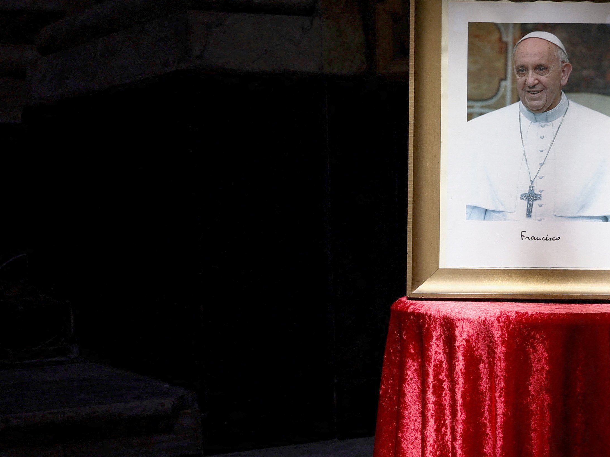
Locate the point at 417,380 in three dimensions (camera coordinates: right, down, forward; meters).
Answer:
(0.25, 0.33, 2.59)

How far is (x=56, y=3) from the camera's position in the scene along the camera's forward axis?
6.37 metres

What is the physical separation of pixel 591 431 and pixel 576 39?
0.88 metres

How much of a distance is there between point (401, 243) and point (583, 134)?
1.80 metres

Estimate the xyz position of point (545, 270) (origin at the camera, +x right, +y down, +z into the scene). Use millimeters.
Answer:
(532, 93, 2588)

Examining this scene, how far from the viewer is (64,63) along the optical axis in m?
5.00

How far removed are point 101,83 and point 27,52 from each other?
6.70 feet

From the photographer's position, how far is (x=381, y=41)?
14.1 feet

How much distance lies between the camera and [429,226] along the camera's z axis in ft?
8.69

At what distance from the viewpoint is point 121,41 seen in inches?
178

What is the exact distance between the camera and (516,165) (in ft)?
8.60

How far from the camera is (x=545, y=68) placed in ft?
8.59

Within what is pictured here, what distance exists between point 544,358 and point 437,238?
37 centimetres

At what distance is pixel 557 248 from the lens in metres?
2.59

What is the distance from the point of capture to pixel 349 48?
4.30m

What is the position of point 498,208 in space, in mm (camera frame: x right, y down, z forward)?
(431, -46, 2619)
